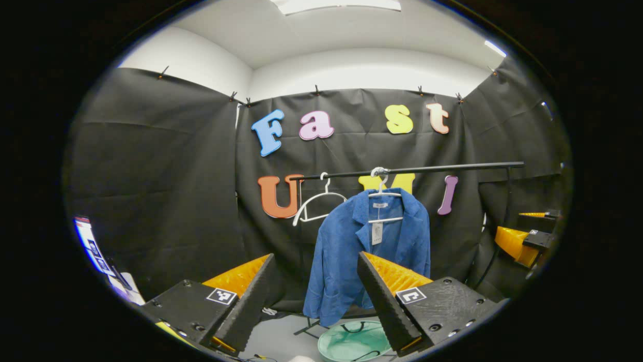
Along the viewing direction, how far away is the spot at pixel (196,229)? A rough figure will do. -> The camera sees the spot at pixel (196,229) at a depth of 67 cm.
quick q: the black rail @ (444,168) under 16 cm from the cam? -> no
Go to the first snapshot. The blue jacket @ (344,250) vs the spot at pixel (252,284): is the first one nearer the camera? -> no
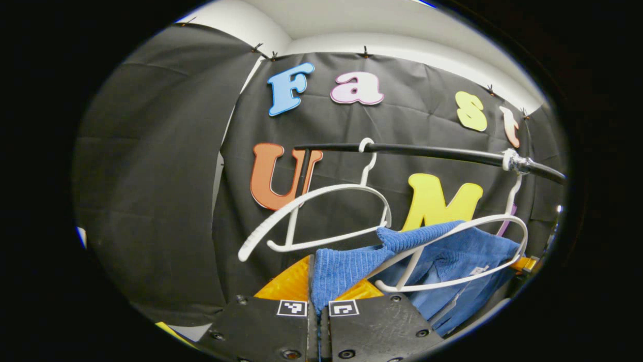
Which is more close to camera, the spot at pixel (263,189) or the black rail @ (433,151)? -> Depth-wise, of the spot at pixel (263,189) and the black rail @ (433,151), the nearer is the black rail @ (433,151).
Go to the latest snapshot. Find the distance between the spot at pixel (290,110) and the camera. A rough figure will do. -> The picture puts the spot at pixel (290,110) at a depth of 63 cm.
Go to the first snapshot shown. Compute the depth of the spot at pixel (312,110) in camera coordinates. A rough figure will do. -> The spot at pixel (312,110) sits 100 cm from the camera.
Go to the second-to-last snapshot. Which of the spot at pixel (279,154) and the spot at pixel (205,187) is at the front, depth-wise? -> Comparing the spot at pixel (279,154) and the spot at pixel (205,187), the smaller distance from the camera belongs to the spot at pixel (205,187).
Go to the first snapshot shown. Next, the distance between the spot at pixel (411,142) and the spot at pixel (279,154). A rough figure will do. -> The Euclidean distance from the spot at pixel (411,142) to the spot at pixel (279,154) measures 83 cm.
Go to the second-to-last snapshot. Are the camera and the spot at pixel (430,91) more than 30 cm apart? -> yes
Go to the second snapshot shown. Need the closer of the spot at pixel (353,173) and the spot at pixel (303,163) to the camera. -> Looking at the spot at pixel (353,173) and the spot at pixel (303,163), what sits nearer the lens is the spot at pixel (303,163).
